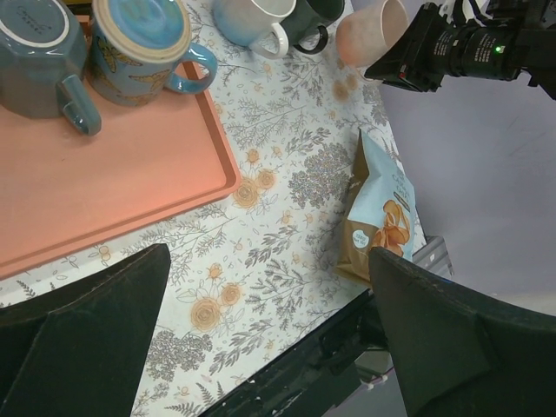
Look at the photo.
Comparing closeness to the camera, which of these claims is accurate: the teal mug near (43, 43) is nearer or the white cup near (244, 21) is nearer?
the teal mug is nearer

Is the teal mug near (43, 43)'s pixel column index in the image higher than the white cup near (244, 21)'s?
no

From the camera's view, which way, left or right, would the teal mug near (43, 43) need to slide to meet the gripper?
right

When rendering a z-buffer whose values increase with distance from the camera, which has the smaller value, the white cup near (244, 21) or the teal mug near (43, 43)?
the teal mug

